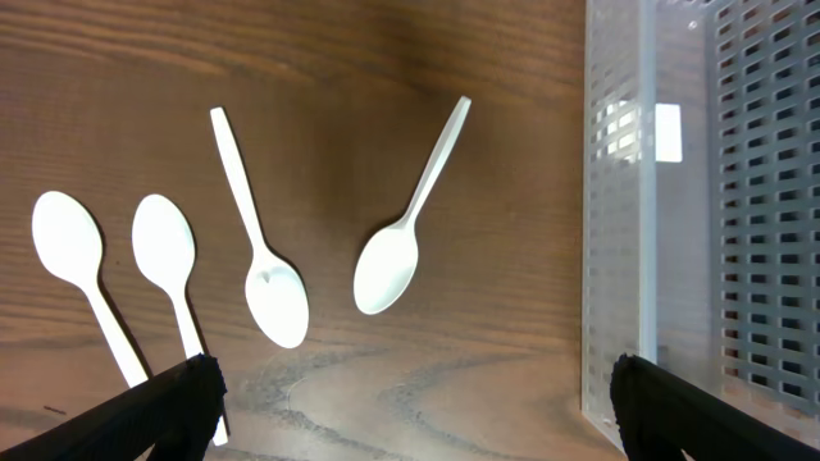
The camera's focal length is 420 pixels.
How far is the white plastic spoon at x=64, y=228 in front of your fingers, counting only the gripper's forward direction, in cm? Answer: 17.0
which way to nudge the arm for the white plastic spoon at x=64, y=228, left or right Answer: left
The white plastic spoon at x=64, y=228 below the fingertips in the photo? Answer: no
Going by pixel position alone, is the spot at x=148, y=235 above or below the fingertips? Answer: above
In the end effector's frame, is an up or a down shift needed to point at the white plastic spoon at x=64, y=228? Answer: down
